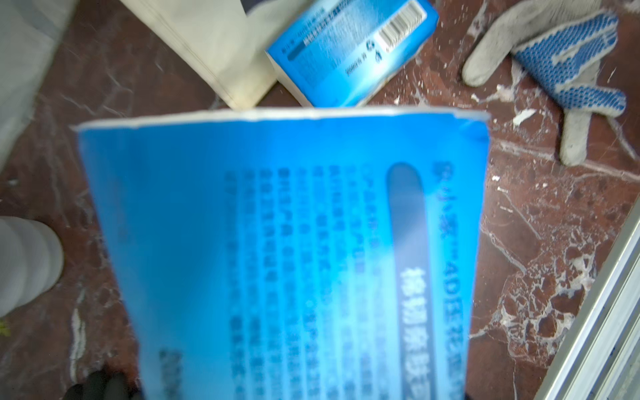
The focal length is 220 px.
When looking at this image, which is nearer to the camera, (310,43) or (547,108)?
(310,43)

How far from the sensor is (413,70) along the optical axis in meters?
0.266

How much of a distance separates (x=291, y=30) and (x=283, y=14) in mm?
37

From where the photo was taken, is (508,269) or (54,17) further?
(54,17)

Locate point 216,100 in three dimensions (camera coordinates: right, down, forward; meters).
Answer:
(-0.126, -0.113, 0.277)

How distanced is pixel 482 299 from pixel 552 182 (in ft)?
0.494

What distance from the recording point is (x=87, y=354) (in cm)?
28.2

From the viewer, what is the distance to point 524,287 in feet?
0.851

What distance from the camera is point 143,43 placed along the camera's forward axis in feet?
0.922

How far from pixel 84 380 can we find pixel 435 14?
0.547 meters

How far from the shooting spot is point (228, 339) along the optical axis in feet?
0.142

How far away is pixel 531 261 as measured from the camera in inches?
10.21

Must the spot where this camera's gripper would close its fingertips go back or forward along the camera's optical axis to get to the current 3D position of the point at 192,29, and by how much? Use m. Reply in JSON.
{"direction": "forward", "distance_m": 0.067}

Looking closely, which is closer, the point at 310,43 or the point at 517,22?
the point at 310,43

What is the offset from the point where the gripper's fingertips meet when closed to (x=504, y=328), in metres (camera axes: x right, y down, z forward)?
(0.216, 0.091, 0.165)

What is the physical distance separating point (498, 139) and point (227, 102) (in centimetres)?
31.8

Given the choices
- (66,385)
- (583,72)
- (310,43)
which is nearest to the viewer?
(310,43)

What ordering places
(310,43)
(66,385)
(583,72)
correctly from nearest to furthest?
(310,43) → (583,72) → (66,385)

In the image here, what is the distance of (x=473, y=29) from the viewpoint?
26.4cm

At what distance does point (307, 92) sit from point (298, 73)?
1.7 cm

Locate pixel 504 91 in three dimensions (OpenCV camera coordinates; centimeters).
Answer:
(21.7, -11.8, 26.2)

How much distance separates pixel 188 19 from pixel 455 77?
27.5 centimetres

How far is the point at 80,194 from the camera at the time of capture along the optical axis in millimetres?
284

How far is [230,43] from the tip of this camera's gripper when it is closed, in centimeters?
22.4

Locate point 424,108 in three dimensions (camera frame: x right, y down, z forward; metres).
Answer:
(0.125, -0.100, 0.266)

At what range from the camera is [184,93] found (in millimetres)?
279

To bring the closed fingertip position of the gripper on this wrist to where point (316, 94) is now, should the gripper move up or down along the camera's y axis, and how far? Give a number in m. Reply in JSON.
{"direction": "up", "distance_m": 0.138}
